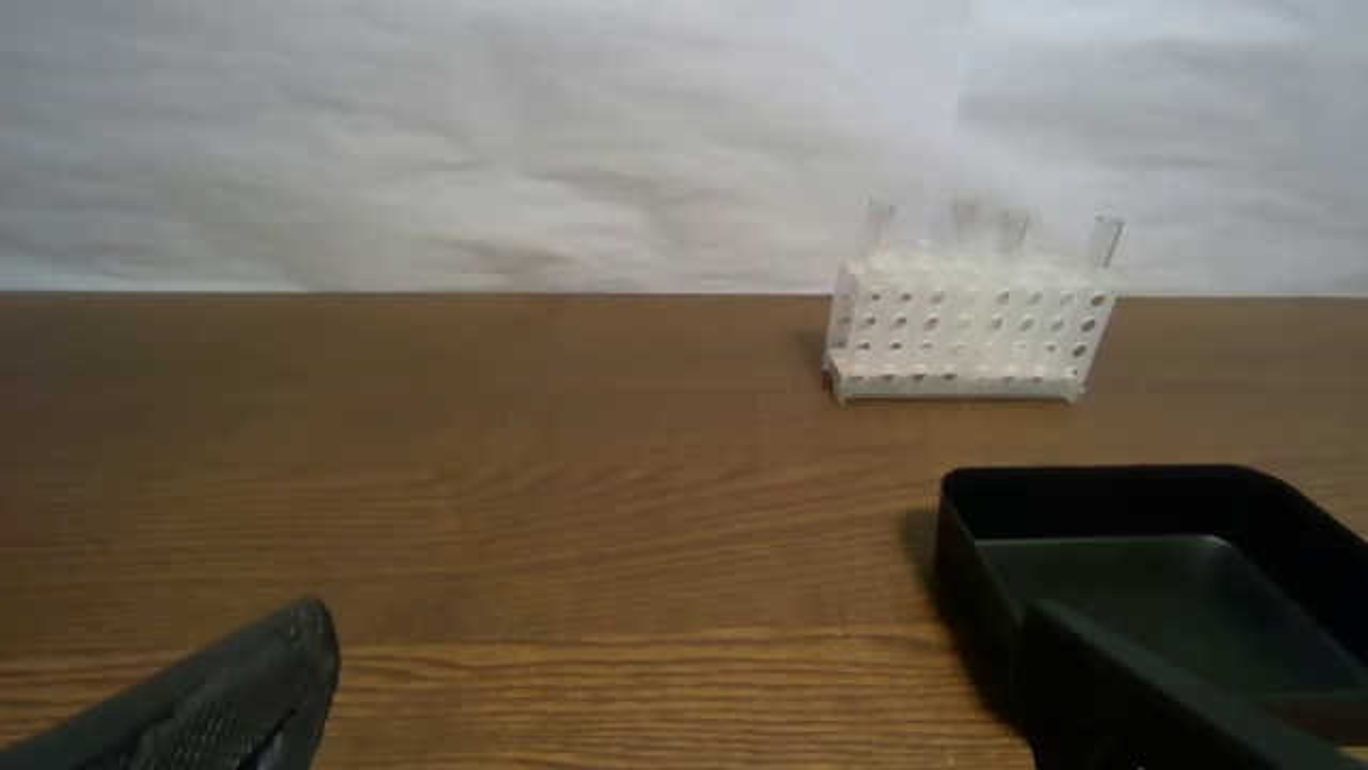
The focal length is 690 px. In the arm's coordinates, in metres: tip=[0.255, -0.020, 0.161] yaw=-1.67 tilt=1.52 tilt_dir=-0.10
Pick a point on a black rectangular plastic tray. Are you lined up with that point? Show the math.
Black rectangular plastic tray: pixel (1189, 552)
Going straight down, the gripper lands: below the picture
Offset right in the picture ~ 0.273 m
Offset up in the picture ~ 0.211 m
Picture right, in the arm's axes = (cos(yaw), sin(yaw)) = (cos(-1.67), sin(-1.67)) = (-0.099, -0.995)
Picture up, in the arm's axes = (-sin(yaw), cos(yaw)) = (0.995, -0.099)
Move = offset right * picture right + offset up * picture up = 0.273 * (-0.099, -0.995) + 0.211 * (0.995, -0.099) = (0.183, -0.293) m
New position = tip + move = (0.255, -0.020) + (0.183, -0.293) = (0.438, -0.313) m
Distance to move = sqrt(0.183**2 + (-0.293)**2) = 0.345 m
Lined up (within 0.02 m)? 0.345 >= 0.02, so no
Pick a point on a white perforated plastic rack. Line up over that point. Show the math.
White perforated plastic rack: pixel (971, 317)
Going straight down, the gripper lands: below the picture
Offset right in the picture ~ 0.188 m
Offset up in the picture ~ 0.348 m
Picture right, in the arm's axes = (cos(yaw), sin(yaw)) = (cos(-1.67), sin(-1.67)) = (-0.099, -0.995)
Picture up, in the arm's axes = (-sin(yaw), cos(yaw)) = (0.995, -0.099)
Move = offset right * picture right + offset up * picture up = 0.188 * (-0.099, -0.995) + 0.348 * (0.995, -0.099) = (0.328, -0.222) m
New position = tip + move = (0.255, -0.020) + (0.328, -0.222) = (0.583, -0.242) m
Distance to move = sqrt(0.328**2 + (-0.222)**2) = 0.396 m
Lined up already (within 0.02 m)? 0.396 >= 0.02, so no
